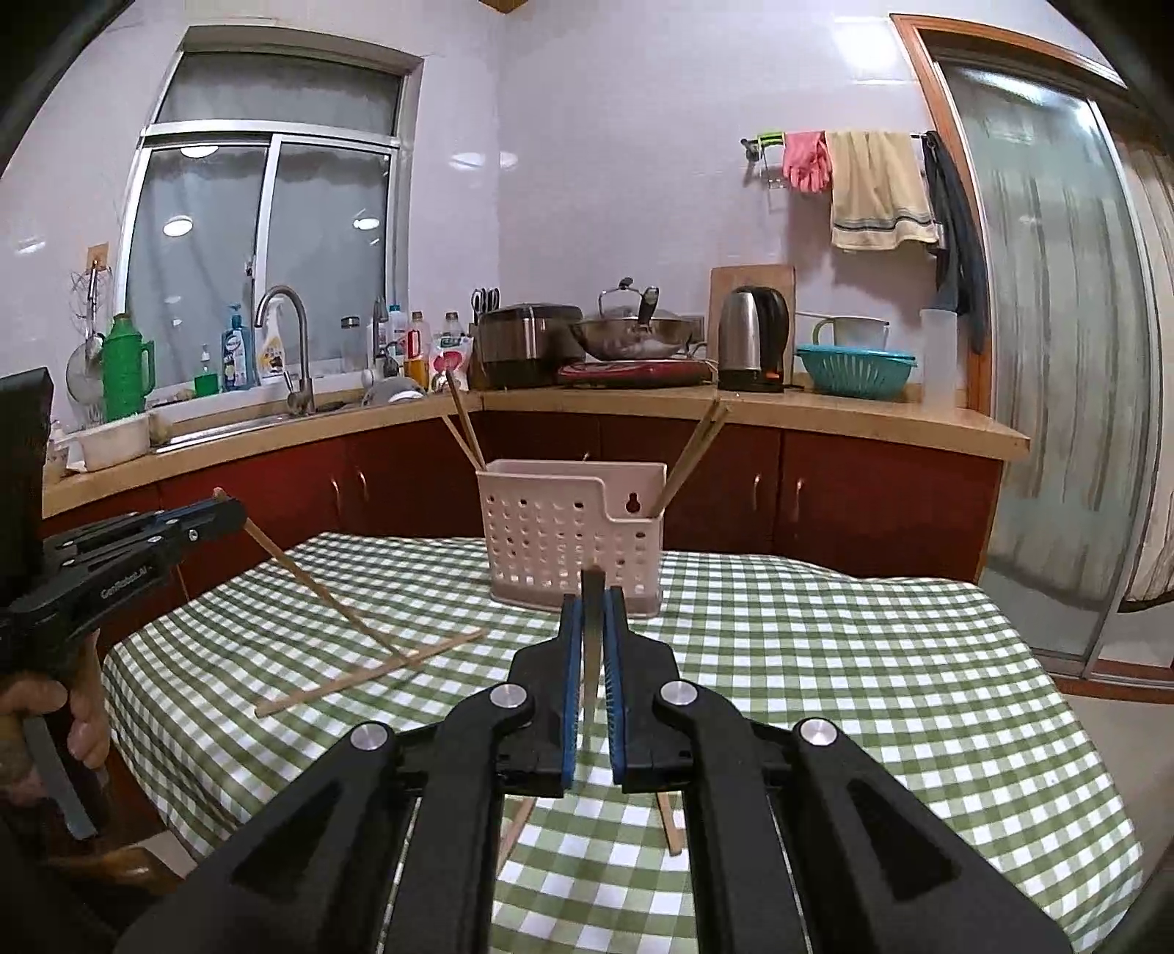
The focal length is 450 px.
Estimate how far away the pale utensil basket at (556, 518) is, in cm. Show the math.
Physical size ≈ 17.9 cm
Edge pixels: (485, 533), (661, 540)
Apparent size = √((661 − 485)² + (540 − 533)²) = 176 px
Depth = focal length × physical size / apparent size = 450 × 17.9 / 176 = 45.8 cm
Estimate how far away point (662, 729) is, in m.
0.070
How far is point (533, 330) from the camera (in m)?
1.131
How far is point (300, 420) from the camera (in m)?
0.752
